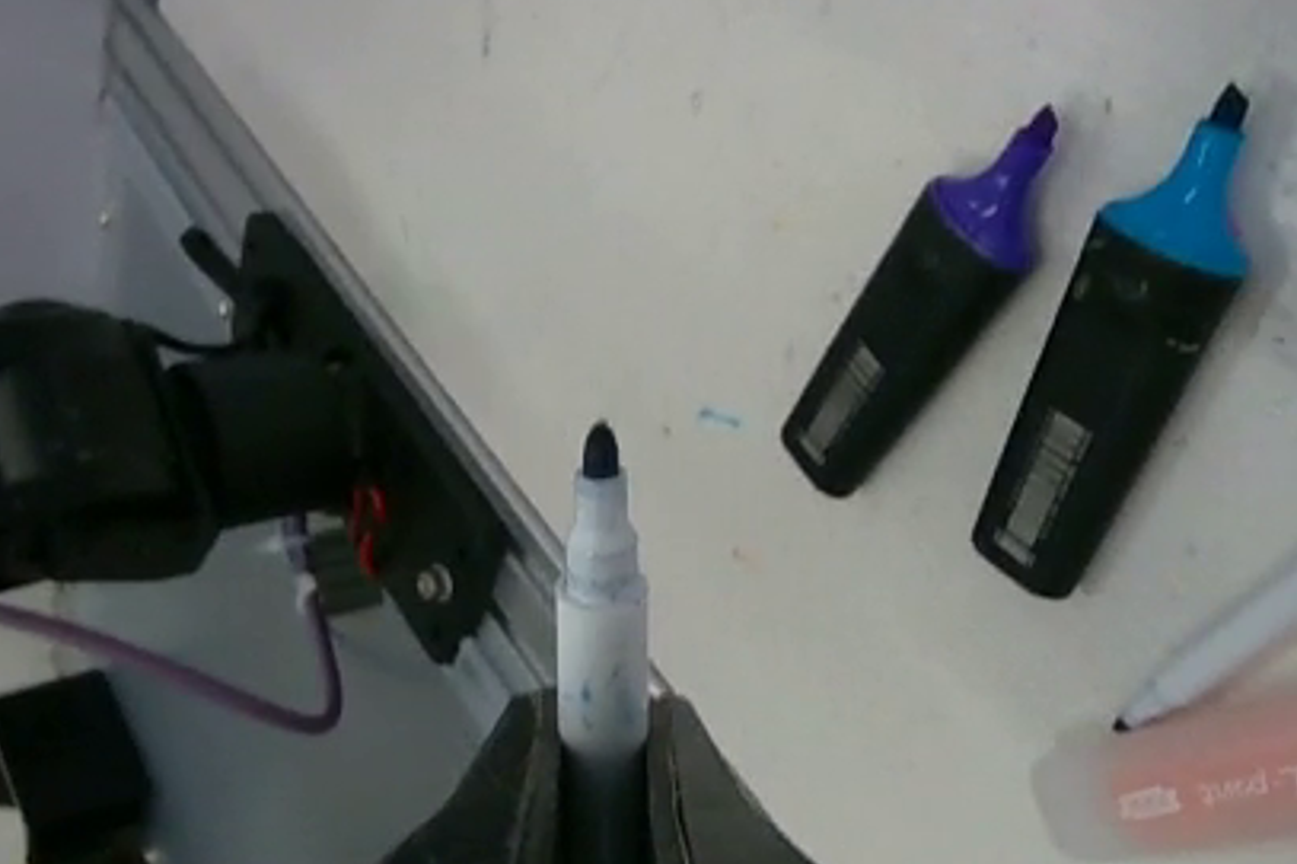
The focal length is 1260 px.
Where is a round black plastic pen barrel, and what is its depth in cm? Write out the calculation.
Pixel: (960, 250)
Endpoints: (882, 258), (977, 333)
Size in the image = √((977 − 882)² + (333 − 258)²) = 121 px
Physical size ≈ 2.4 cm
Depth = focal length × physical size ÷ size in the image = 1260 × 2.4 ÷ 121 = 25.0 cm
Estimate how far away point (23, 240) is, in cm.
68.6
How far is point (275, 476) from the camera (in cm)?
43.5
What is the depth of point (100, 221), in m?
0.704
